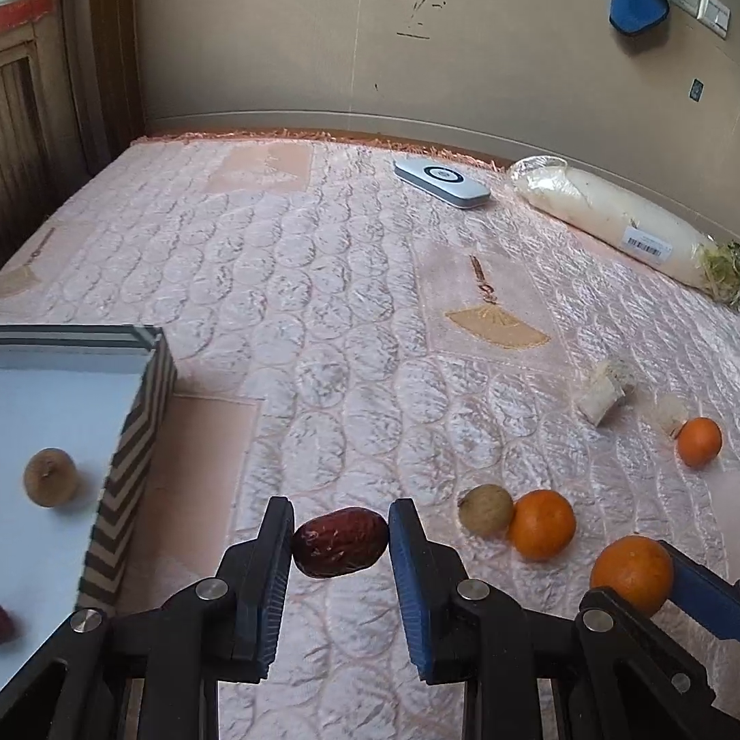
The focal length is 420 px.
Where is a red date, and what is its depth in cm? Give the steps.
Pixel: (340, 542)
Edge pixels: (331, 511), (350, 574)
Size in pixels = sqrt((350 - 331)^2 + (574 - 511)^2) = 66 px
Physical size ≈ 1.9 cm
Depth = focal length * physical size / size in pixels = 420 * 1.9 / 66 = 12.1 cm
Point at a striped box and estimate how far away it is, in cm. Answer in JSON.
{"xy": [126, 458], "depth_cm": 15.5}
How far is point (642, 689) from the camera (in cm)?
4.5
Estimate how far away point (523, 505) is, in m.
0.17
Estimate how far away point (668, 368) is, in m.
0.26
